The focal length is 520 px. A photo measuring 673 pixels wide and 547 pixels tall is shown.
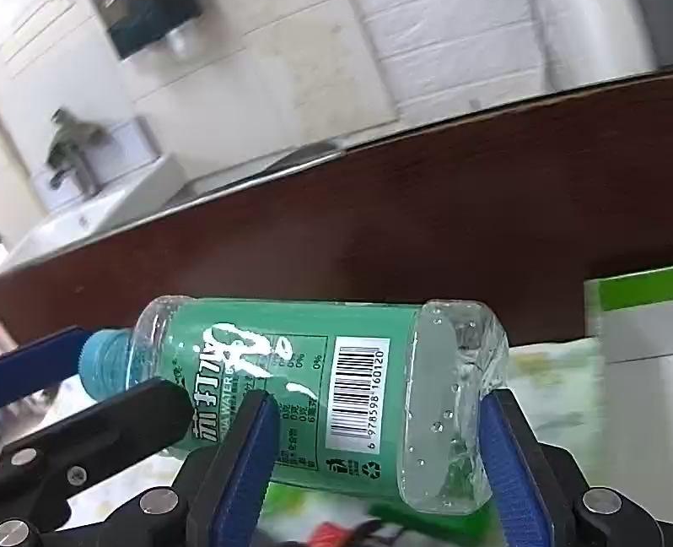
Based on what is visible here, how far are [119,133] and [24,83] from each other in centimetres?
29.2

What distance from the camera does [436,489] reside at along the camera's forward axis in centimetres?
10.4

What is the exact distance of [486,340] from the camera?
11.1 centimetres

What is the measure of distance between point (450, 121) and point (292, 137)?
660 mm

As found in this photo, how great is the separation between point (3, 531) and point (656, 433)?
28.3 cm

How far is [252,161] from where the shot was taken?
916mm

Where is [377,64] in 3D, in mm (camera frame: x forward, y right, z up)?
(753, 59, 322)

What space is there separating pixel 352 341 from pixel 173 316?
0.198ft

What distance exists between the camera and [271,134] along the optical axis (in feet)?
2.864

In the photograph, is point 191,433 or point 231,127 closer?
point 191,433

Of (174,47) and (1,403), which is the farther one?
(174,47)

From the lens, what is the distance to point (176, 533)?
0.231ft

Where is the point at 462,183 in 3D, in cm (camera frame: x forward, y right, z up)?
(25.6, 6.4, 4.6)

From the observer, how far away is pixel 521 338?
0.300 metres

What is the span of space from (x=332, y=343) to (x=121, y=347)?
0.282 feet

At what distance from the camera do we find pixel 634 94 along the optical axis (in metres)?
0.200

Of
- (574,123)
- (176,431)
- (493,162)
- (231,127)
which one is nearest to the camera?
(176,431)

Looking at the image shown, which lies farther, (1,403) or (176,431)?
(1,403)

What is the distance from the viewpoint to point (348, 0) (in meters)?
0.699

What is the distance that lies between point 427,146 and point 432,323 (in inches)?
6.33

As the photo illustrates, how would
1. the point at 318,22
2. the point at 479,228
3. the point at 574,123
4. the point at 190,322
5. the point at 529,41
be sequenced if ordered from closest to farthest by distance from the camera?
the point at 190,322 < the point at 574,123 < the point at 479,228 < the point at 529,41 < the point at 318,22

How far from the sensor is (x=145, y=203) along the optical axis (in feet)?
2.959

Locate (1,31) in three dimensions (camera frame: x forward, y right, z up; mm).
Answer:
(860, -736, 511)
